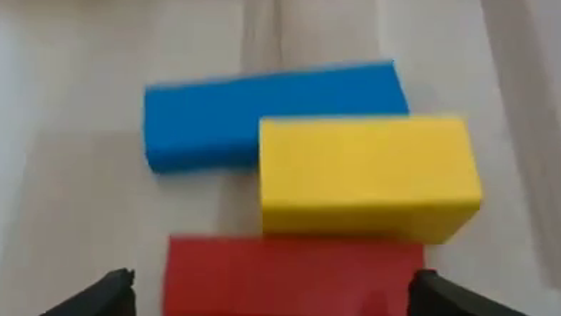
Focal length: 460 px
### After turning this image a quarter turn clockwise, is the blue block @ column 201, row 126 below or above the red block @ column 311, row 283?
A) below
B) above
B)

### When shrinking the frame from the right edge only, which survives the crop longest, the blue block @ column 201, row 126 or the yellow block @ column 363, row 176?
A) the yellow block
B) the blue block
B)

